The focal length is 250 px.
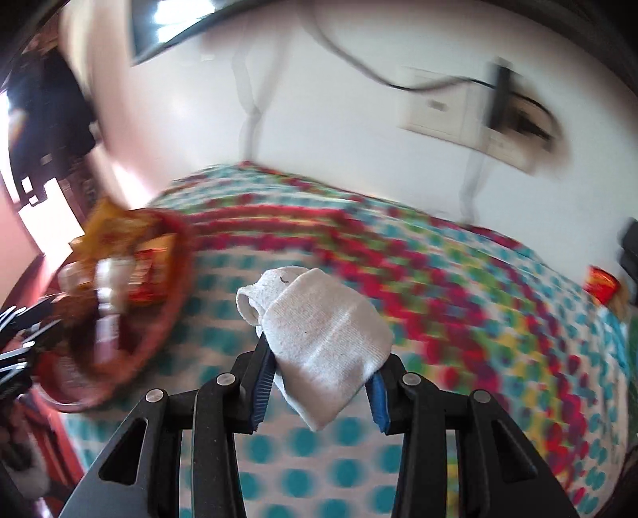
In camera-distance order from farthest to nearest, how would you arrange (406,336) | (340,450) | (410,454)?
(406,336) > (340,450) > (410,454)

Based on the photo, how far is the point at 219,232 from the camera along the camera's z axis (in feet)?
1.032

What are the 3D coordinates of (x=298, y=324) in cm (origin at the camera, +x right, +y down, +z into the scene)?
(-0.8, 2.1, 9.3)

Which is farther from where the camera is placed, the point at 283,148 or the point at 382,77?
the point at 283,148

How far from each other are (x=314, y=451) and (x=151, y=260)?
25.4 cm

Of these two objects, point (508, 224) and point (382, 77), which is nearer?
point (382, 77)

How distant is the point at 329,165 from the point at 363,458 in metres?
0.380

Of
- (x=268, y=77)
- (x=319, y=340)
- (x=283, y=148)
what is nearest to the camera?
(x=319, y=340)

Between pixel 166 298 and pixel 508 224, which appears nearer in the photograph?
pixel 166 298

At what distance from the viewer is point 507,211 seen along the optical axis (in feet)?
0.830

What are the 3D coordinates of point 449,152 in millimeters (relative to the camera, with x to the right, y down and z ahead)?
(166, -150, 252)

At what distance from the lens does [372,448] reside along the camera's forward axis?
14.3cm

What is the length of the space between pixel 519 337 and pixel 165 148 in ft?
2.893

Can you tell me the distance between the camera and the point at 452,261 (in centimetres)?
26.3

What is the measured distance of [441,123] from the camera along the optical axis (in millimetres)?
228

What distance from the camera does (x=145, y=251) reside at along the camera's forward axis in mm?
248

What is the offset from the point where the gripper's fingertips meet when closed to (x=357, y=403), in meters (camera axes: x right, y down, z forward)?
(0.029, 0.066, 0.040)

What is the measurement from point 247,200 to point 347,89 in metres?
0.224

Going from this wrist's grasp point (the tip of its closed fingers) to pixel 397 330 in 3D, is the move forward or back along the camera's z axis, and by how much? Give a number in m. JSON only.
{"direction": "forward", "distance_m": 0.081}

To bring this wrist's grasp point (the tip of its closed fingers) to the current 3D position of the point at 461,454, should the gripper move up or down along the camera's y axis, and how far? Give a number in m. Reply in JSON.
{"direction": "down", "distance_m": 0.021}

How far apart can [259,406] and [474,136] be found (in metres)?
0.321

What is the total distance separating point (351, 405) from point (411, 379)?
0.378 ft

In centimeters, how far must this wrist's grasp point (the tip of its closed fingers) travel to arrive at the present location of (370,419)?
9.1

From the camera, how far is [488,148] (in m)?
0.213

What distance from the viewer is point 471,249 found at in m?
0.275

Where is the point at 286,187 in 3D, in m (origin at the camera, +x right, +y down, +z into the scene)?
(-0.053, -0.136, 0.384)

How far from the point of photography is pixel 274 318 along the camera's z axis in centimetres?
9.4
